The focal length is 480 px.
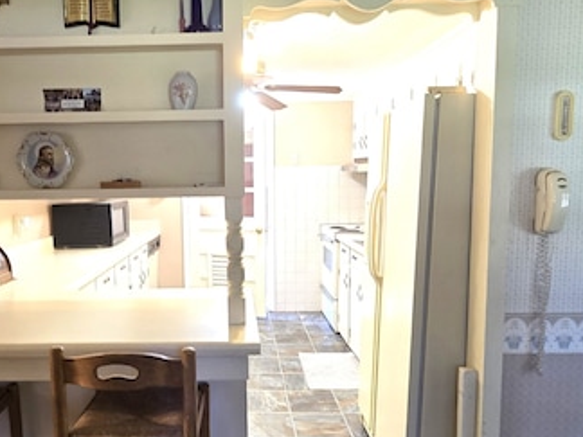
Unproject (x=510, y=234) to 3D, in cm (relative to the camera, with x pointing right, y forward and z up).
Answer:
(75, 182, -6)

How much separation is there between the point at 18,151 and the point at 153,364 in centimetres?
94

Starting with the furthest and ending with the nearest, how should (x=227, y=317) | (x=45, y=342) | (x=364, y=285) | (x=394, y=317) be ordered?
(x=364, y=285) > (x=394, y=317) > (x=227, y=317) > (x=45, y=342)

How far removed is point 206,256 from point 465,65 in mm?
3717

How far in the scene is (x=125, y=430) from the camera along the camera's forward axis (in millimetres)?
1314

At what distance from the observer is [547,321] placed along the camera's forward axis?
1.85 m

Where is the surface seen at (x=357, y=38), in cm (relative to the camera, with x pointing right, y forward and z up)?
(33, 275, 97)

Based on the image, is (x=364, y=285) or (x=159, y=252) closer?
(x=364, y=285)

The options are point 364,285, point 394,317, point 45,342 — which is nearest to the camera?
point 45,342

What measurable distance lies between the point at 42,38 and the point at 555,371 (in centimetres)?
213

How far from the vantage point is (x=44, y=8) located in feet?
5.21

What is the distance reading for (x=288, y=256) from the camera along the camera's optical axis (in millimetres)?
4998

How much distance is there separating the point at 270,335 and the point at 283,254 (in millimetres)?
977

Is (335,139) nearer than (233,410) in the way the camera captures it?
No

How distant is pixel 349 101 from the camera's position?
197 inches

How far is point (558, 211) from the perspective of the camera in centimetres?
174

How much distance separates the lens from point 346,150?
5.03m

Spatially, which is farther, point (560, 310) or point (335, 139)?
point (335, 139)

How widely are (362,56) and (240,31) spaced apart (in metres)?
1.74

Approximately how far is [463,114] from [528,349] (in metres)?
0.88

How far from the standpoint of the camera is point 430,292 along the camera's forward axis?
1.94m

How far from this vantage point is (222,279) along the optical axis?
516 cm

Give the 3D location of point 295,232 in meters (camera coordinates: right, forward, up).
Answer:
(0.01, 4.97, -0.16)
